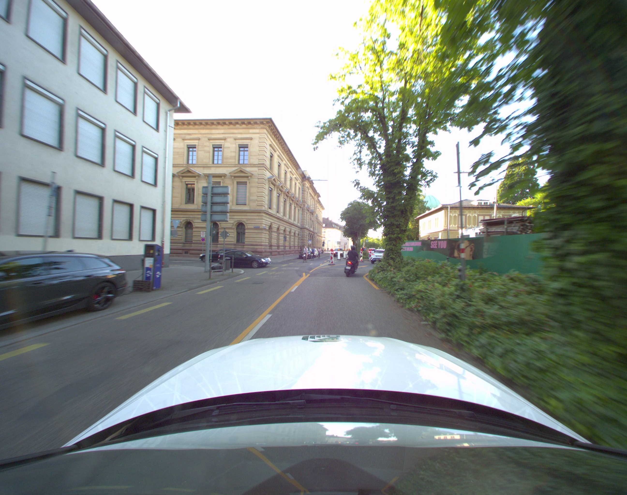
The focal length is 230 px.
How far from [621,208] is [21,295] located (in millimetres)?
8622

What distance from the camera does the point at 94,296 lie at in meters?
5.81

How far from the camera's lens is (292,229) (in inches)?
1663

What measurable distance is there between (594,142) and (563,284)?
139cm

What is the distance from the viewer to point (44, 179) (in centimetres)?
887

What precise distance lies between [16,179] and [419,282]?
13802 mm

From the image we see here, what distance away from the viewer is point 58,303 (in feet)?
16.3

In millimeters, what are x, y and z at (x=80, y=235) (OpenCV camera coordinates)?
(-10522, -489, 10420)

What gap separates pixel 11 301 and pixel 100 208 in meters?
8.99

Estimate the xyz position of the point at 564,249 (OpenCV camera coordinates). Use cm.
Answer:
(252, 4, 239)

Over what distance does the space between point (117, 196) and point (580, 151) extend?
16.3 meters

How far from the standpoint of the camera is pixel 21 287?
14.5ft

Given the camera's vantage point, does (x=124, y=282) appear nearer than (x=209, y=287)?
Yes

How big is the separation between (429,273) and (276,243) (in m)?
26.9

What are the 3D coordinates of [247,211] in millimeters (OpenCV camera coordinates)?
(-8361, -4028, 27716)

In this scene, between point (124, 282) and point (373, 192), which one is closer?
point (124, 282)

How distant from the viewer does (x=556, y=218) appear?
8.01 feet

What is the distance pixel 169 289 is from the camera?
882cm

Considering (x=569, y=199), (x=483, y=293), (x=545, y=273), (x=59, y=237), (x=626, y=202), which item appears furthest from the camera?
(x=59, y=237)

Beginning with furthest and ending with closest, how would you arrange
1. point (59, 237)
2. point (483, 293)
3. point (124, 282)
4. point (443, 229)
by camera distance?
point (443, 229) → point (59, 237) → point (124, 282) → point (483, 293)

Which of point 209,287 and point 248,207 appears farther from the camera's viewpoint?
point 248,207

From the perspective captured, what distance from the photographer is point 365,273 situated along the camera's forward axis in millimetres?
14216

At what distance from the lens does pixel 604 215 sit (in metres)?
2.19
